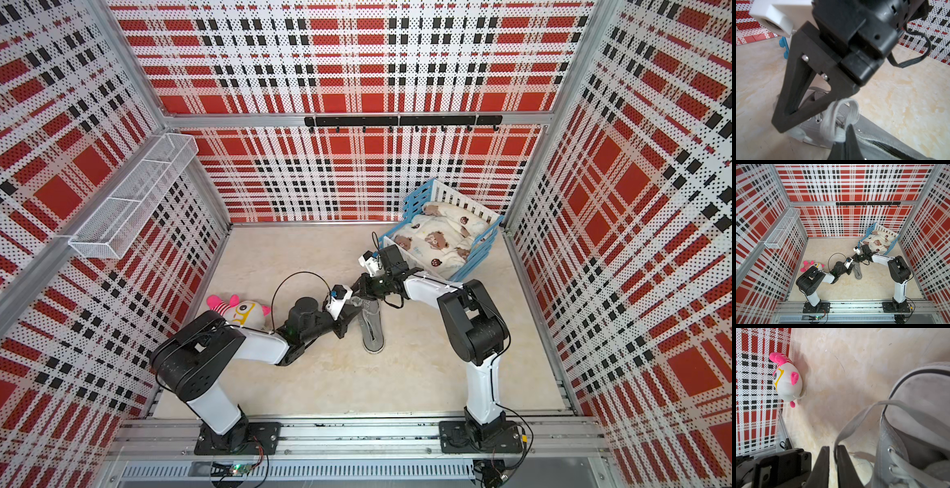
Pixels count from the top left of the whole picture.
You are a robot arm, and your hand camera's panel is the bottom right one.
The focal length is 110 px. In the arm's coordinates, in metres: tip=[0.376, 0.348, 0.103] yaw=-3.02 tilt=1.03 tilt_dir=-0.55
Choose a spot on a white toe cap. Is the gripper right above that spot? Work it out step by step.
White toe cap: pixel (936, 397)
Where the gripper would land: (884, 436)
Gap right in the image ≈ 0.061 m
Gap up in the image ≈ 0.046 m
Image right, in the arm's axes = (cos(yaw), sin(yaw)) = (cos(-3.02), sin(-3.02)) = (-0.993, -0.121)
Image up, in the arm's axes = (-sin(yaw), cos(yaw)) = (0.121, -0.993)
Move = gap right * image right + gap up * image up = 0.061 * (-0.993, -0.121) + 0.046 * (0.121, -0.993) = (-0.055, -0.053) m
Goal = tip + move = (0.376, 0.348) + (-0.055, -0.053) = (0.321, 0.295) m
Distance to move = sqrt((-0.055)^2 + (-0.053)^2) = 0.076 m
Lined up (within 0.02 m)? 0.076 >= 0.02, so no
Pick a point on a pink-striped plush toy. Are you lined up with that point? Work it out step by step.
Pink-striped plush toy: pixel (787, 381)
Where the gripper would land: (884, 436)
Gap right in the image ≈ -0.261 m
Gap up in the image ≈ 0.103 m
Image right, in the arm's axes = (cos(yaw), sin(yaw)) = (cos(-3.02), sin(-3.02)) = (-0.993, -0.121)
Image up, in the arm's axes = (-sin(yaw), cos(yaw)) = (0.121, -0.993)
Move = gap right * image right + gap up * image up = -0.261 * (-0.993, -0.121) + 0.103 * (0.121, -0.993) = (0.272, -0.071) m
Goal = tip + move = (0.376, 0.348) + (0.272, -0.071) = (0.648, 0.277) m
Distance to move = sqrt(0.272^2 + (-0.071)^2) = 0.281 m
Lined up (within 0.02 m)? 0.281 >= 0.02, so no
